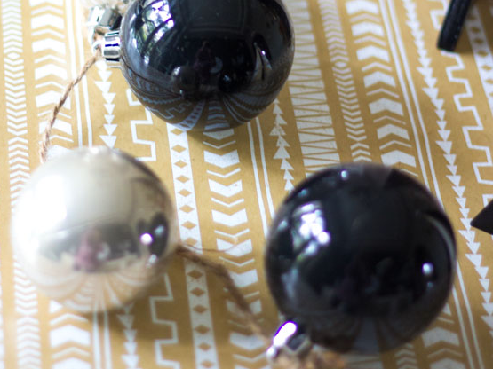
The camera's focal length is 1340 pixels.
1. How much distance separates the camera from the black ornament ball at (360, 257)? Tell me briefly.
In camera coordinates, the black ornament ball at (360, 257) has a depth of 41.8 centimeters.
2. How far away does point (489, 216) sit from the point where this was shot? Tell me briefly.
Looking through the camera, point (489, 216) is about 49.2 centimeters away.
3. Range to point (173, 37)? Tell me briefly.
Point (173, 37) appears at a camera distance of 47.1 centimeters.
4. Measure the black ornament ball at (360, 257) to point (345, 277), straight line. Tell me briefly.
Measured point to point, the black ornament ball at (360, 257) and point (345, 277) are 0.8 centimeters apart.
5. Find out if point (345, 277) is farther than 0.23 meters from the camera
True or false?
True
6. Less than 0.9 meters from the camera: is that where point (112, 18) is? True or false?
True
